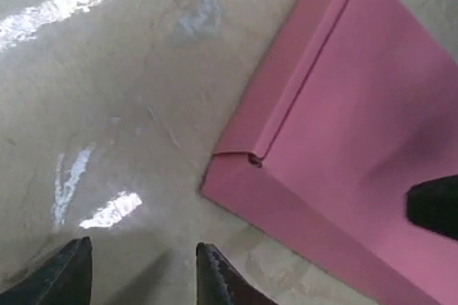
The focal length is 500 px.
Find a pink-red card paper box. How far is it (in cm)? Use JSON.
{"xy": [357, 110], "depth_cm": 16.6}
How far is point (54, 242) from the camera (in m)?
0.149
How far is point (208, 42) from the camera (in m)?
0.171
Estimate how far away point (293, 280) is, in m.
0.186
